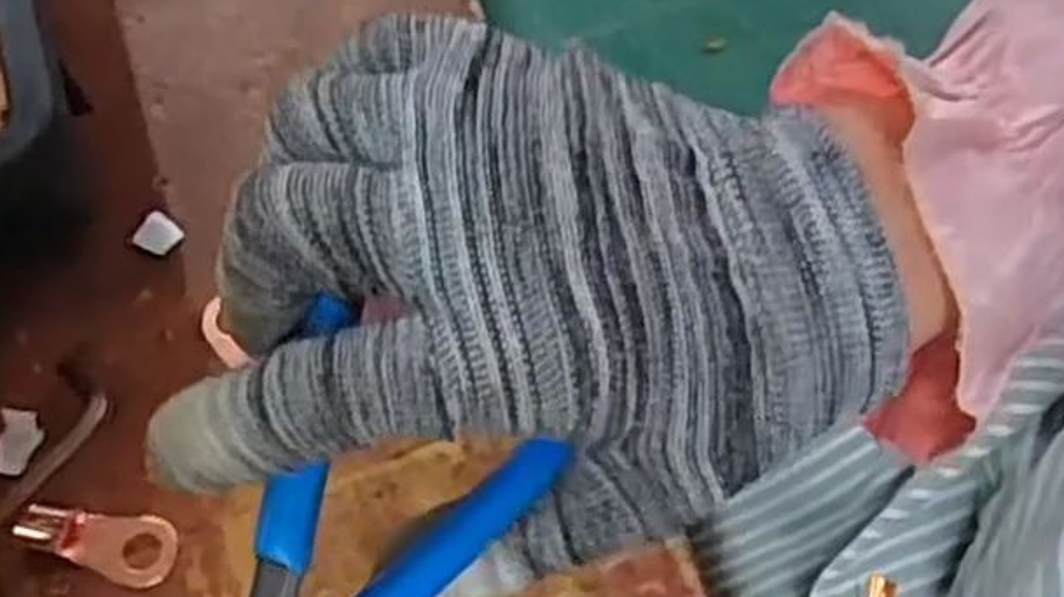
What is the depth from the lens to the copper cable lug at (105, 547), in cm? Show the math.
Edge pixels: (13, 535), (179, 550)
Physical size across the view ≈ 4.5 cm
Apparent size = sqrt((179 - 13)^2 + (550 - 535)^2) = 167 px
Focal length ≈ 1210 px
Depth = focal length * physical size / apparent size = 1210 * 4.5 / 167 = 32.6 cm
